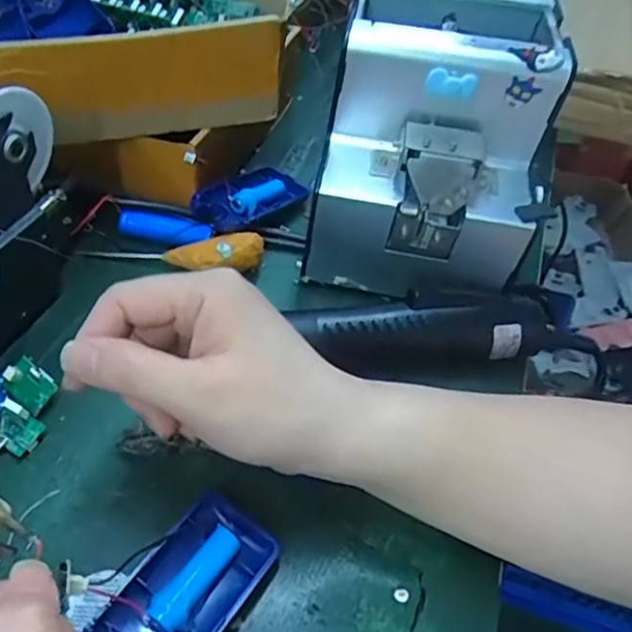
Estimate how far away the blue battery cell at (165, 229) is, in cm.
43.0
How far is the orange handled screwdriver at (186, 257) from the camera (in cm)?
41.7
